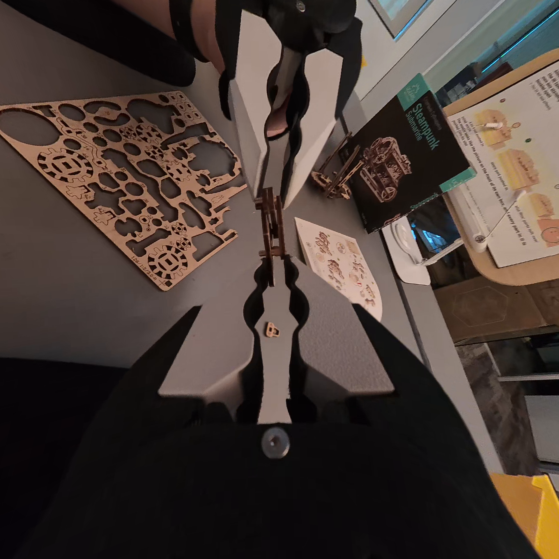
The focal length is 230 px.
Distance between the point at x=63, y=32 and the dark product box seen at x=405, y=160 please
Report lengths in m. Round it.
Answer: 0.44 meters.
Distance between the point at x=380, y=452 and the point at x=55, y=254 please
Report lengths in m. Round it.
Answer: 0.20 meters.
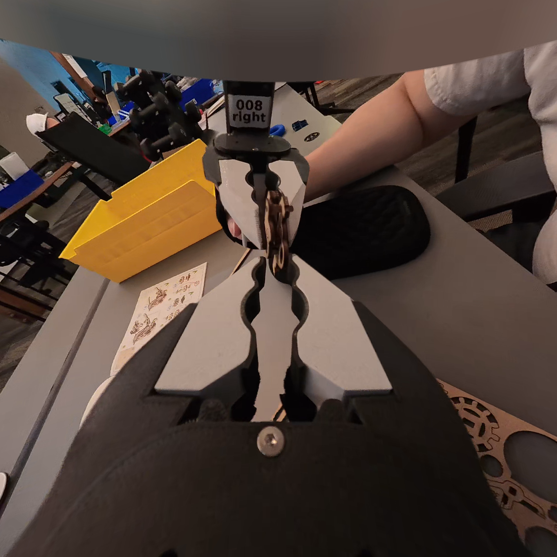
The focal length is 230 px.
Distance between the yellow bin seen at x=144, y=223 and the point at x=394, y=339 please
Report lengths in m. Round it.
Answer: 0.42 meters.
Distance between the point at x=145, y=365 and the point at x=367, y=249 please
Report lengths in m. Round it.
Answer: 0.23 meters.
